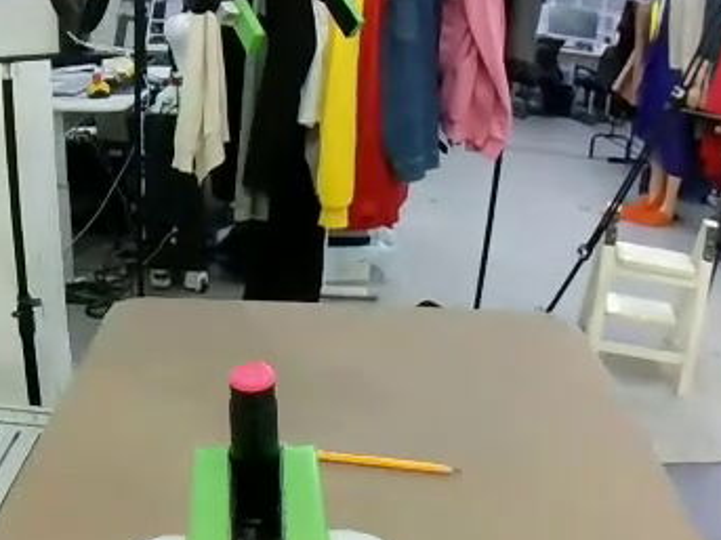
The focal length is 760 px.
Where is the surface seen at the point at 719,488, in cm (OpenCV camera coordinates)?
(115.7, 67.2, 218.3)

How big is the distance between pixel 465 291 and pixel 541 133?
3612mm

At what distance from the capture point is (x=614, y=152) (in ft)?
19.551

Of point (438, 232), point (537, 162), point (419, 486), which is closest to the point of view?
point (419, 486)

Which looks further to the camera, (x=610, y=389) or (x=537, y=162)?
(x=537, y=162)

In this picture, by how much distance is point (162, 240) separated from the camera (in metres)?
3.223

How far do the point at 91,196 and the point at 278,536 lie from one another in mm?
3681

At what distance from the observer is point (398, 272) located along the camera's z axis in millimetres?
3465

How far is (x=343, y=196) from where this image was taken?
1855 mm

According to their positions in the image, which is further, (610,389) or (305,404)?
(610,389)

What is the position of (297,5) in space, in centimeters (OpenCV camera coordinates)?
(-14.3, -65.4, 181.1)

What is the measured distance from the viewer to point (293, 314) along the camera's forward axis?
0.944 metres

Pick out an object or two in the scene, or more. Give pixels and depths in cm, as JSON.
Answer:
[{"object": "pen", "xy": [251, 496], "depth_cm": 13.5}]

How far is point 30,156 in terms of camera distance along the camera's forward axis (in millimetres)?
1867

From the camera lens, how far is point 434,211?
429.0 cm

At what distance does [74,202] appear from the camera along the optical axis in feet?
11.676

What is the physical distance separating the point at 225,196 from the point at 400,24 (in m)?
0.641

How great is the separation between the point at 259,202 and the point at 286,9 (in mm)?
497
